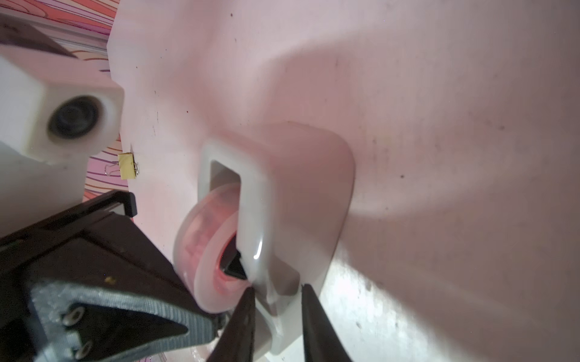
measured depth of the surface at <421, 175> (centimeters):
7.7
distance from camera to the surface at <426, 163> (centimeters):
7.5
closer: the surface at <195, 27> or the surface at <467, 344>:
surface at <467, 344>
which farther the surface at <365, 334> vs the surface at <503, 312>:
surface at <365, 334>
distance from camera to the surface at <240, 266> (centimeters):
8.9
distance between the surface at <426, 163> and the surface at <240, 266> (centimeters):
8.3
